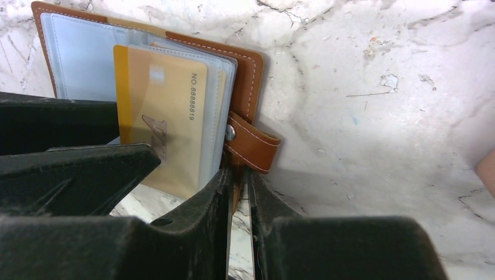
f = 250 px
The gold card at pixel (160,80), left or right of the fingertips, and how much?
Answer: About 40 mm to the left.
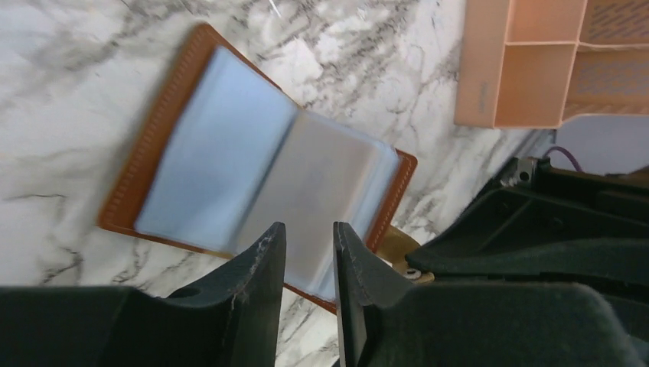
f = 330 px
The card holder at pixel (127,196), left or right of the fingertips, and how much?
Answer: About 85 mm to the left.
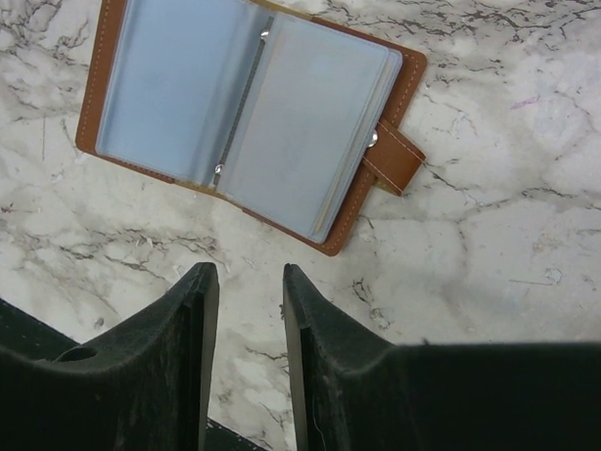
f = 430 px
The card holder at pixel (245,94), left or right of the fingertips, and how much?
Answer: About 4 mm to the left.
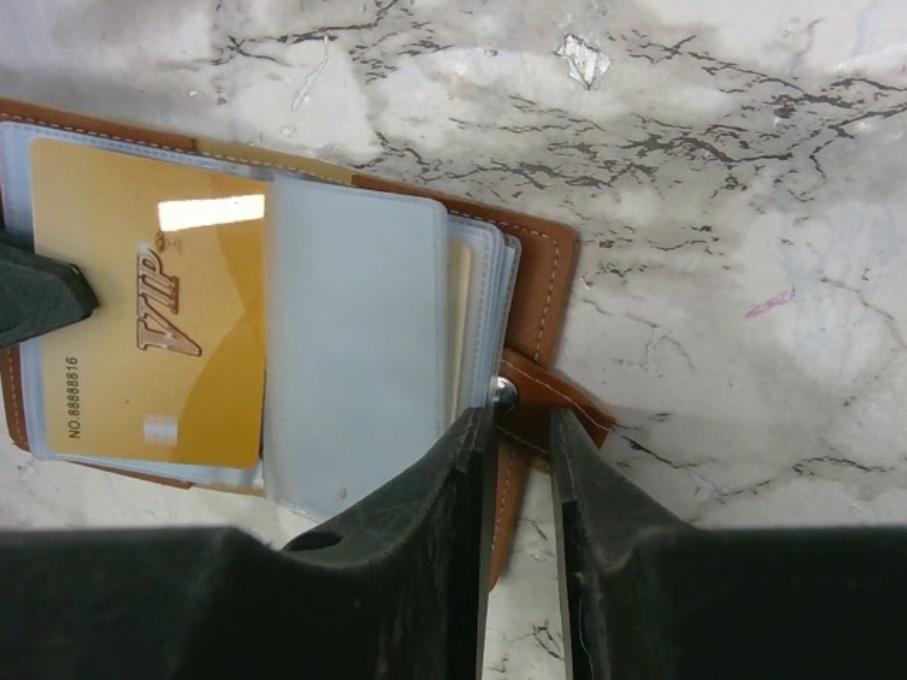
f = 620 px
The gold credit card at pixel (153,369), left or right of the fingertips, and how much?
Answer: About 98 mm to the left.
